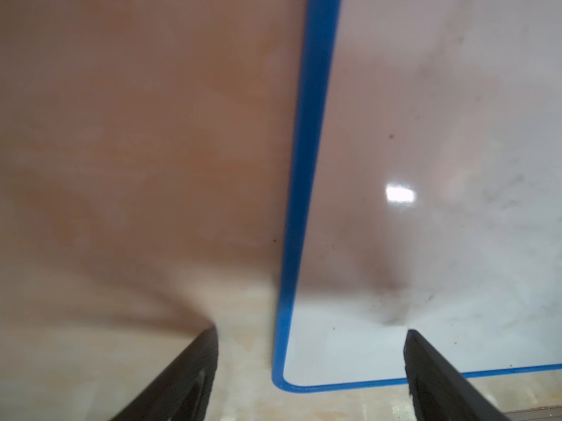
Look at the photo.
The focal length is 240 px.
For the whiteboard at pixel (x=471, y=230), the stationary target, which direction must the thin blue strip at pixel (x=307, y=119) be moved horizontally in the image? Right.
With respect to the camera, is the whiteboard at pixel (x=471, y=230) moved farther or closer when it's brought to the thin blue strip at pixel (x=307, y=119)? Closer.
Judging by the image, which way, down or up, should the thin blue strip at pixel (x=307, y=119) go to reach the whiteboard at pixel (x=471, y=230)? Down.
